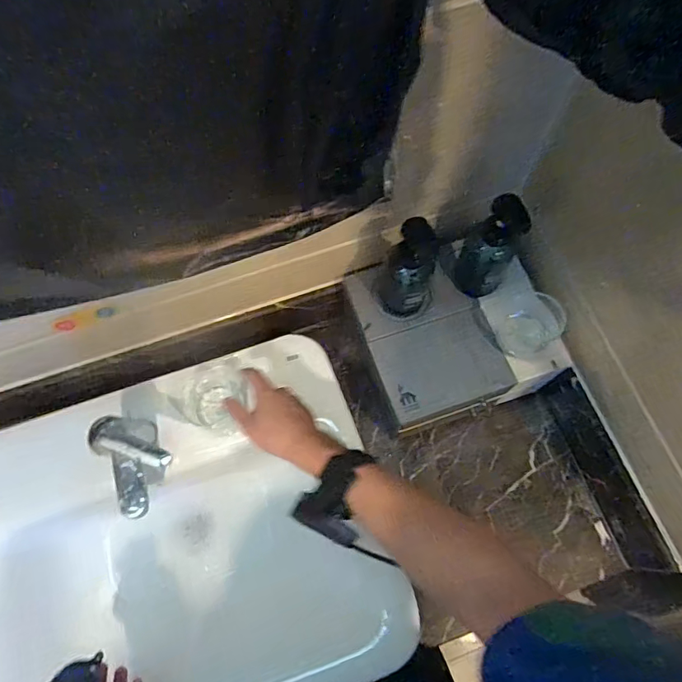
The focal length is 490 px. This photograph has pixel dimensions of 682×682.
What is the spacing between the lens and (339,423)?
2.179 ft

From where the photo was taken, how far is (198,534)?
27.92 inches

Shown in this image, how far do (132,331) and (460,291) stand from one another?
0.465 metres

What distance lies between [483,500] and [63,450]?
2.023 ft

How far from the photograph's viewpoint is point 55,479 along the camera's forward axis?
2.283ft

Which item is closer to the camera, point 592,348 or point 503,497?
point 592,348

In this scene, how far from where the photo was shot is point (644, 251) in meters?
0.507

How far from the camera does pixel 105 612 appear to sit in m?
0.671

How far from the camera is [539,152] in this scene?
602 millimetres

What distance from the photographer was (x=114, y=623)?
2.189 ft

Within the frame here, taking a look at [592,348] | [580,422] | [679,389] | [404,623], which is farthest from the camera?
[580,422]

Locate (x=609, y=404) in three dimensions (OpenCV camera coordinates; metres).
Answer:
(0.343, 0.080, 0.622)

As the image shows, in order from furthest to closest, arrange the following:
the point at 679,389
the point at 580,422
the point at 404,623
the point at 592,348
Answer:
the point at 580,422 > the point at 592,348 > the point at 404,623 > the point at 679,389

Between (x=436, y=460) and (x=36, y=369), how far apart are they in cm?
60.3

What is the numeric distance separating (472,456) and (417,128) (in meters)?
0.470

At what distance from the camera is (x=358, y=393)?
769mm

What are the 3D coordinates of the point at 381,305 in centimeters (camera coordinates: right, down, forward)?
(5.7, -5.0, 67.8)

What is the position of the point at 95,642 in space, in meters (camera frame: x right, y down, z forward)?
(-0.327, 0.402, 0.651)

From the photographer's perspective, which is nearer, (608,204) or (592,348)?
(608,204)

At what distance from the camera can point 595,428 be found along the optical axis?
0.665 metres

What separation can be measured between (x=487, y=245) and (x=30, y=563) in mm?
737

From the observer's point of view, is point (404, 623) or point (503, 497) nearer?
point (404, 623)

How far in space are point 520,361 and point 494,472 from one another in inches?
7.30
